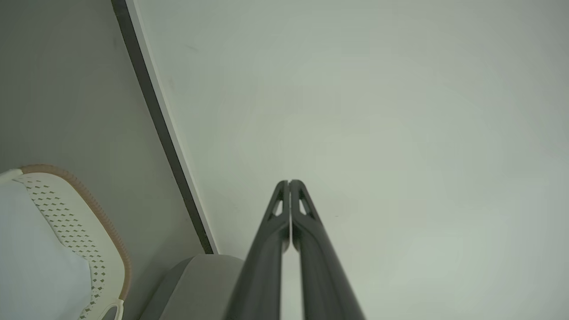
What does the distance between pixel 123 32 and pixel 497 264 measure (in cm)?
162.1

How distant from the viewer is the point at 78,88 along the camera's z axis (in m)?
0.464

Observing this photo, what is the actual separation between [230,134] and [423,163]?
2.127 feet

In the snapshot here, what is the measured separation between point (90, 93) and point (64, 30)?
13.3 centimetres

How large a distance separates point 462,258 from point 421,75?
80.4 cm

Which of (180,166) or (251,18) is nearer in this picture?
(251,18)

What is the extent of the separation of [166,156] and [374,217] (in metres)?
0.803

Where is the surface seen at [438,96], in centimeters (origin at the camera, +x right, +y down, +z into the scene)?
(44.3, -21.4, 61.5)

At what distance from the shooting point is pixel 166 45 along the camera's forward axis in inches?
23.32

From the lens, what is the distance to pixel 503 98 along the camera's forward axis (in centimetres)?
60.4

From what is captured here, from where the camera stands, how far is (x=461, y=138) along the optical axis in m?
0.668

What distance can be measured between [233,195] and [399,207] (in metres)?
0.626

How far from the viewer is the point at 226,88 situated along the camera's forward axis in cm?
64.0

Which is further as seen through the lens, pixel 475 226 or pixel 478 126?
pixel 475 226

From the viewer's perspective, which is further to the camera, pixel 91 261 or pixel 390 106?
pixel 390 106

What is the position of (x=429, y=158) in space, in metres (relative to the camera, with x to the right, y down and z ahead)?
(0.475, -0.040, 0.705)

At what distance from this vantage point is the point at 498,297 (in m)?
1.008

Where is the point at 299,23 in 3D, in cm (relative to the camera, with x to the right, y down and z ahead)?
(3.7, -37.6, 54.8)

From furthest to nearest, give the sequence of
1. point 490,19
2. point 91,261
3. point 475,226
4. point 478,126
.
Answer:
1. point 475,226
2. point 478,126
3. point 490,19
4. point 91,261

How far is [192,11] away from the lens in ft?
1.802

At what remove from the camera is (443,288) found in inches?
39.65

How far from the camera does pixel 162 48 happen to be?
0.596m

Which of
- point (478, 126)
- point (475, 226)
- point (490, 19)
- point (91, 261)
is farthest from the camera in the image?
point (475, 226)
